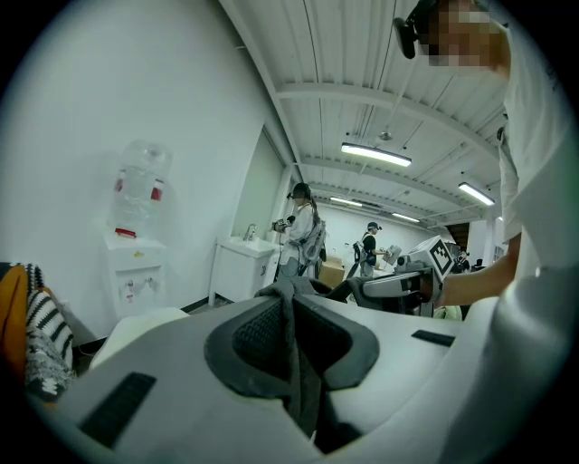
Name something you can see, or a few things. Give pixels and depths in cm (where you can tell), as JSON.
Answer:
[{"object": "grey strap", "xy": [291, 313]}, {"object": "white cabinet", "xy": [242, 262], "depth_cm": 132.6}, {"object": "water dispenser", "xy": [137, 231]}]

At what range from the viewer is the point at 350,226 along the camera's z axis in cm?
431.9

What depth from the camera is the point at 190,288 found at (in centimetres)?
112.9

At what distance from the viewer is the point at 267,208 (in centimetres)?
289.3

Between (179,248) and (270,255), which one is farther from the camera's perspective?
(270,255)

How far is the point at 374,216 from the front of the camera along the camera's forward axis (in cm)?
415.8

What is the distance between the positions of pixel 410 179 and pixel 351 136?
1.871m

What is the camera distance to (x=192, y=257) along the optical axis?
1.120 metres

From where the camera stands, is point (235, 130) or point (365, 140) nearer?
point (235, 130)

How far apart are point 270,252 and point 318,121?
221.1cm

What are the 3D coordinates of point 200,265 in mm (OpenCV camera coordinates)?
(-870, 394, 1233)

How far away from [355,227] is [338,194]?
1.243m

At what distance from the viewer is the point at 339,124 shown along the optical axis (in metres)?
1.832

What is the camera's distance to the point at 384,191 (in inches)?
136.52

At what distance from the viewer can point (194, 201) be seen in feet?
3.398

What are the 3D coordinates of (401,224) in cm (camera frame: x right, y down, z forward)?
(403.4, -10.5, 395.6)

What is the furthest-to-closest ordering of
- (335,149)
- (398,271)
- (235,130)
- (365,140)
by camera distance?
1. (335,149)
2. (365,140)
3. (235,130)
4. (398,271)

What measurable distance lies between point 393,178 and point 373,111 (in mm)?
1815
